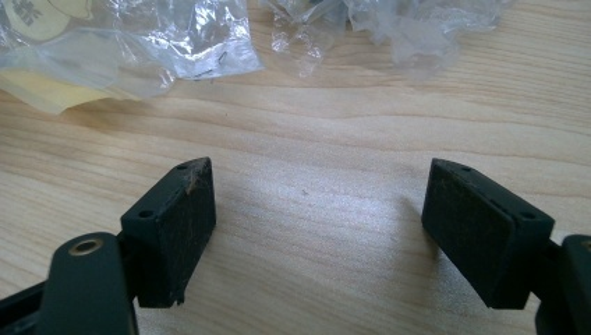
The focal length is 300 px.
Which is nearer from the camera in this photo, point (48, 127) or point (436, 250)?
point (436, 250)

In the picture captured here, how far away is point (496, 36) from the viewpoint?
0.15 meters

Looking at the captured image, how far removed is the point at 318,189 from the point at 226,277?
0.04 metres

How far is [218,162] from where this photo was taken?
114 millimetres

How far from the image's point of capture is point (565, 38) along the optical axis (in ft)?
0.49

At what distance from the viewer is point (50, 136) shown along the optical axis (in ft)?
0.39

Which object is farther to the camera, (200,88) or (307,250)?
(200,88)

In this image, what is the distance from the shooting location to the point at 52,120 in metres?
0.12

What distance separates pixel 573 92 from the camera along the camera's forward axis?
0.13m

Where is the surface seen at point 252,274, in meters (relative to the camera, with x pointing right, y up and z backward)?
(-0.013, -0.034, -0.096)

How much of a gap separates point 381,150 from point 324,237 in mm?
42

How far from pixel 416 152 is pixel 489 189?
0.05 m

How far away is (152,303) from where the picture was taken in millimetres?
65

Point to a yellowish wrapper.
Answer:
(105, 48)

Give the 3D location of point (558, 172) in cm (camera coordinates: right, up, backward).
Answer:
(10.0, -0.2, -11.4)

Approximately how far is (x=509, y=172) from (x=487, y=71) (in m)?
0.05

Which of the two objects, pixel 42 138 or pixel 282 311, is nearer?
pixel 282 311

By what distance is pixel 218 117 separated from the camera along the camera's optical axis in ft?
0.41
